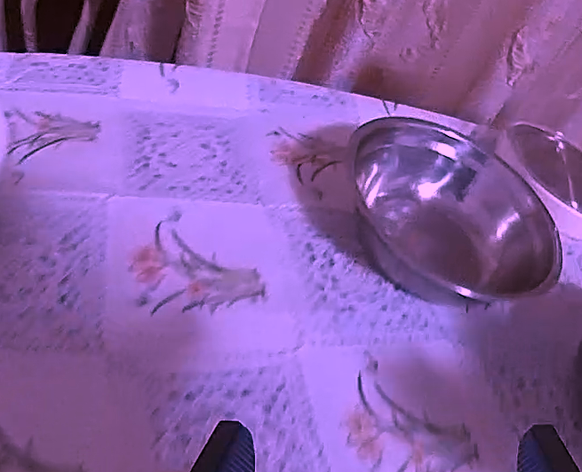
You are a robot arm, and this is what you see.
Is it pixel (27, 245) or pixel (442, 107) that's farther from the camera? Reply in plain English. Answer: For pixel (27, 245) versus pixel (442, 107), the deeper object is pixel (442, 107).
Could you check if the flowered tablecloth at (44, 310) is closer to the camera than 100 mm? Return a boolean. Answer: false
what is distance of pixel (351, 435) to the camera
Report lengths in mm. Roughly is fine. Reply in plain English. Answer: The distance from the camera to pixel (351, 435) is 261 mm.
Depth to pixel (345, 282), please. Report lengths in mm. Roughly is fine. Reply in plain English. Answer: The camera's distance to pixel (345, 282) comes out to 332 mm.
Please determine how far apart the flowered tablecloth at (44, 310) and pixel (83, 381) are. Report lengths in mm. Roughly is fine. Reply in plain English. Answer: distance from the flowered tablecloth at (44, 310) to pixel (83, 381) is roughly 46 mm
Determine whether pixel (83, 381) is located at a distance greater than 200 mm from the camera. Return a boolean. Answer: true
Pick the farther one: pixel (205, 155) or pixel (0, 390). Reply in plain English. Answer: As for pixel (205, 155) and pixel (0, 390), the farther away is pixel (205, 155).
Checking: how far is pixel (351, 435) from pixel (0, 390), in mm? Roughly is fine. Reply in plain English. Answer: Going straight from pixel (351, 435) to pixel (0, 390) covers 174 mm.
